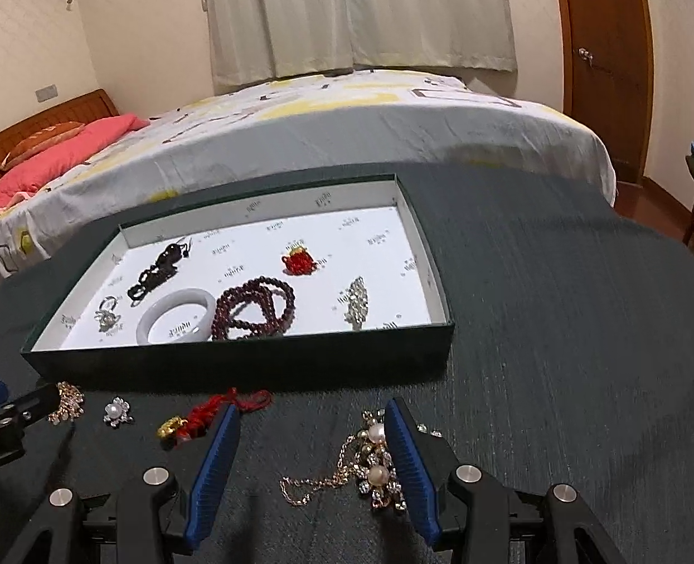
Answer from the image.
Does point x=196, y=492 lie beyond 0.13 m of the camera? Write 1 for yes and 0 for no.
0

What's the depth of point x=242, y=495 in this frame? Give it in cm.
13.4 cm

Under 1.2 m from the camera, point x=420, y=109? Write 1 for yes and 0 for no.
1

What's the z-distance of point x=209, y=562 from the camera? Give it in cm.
10.5 cm

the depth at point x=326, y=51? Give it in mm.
1504 mm

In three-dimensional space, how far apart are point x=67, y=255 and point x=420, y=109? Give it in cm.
60.1 cm

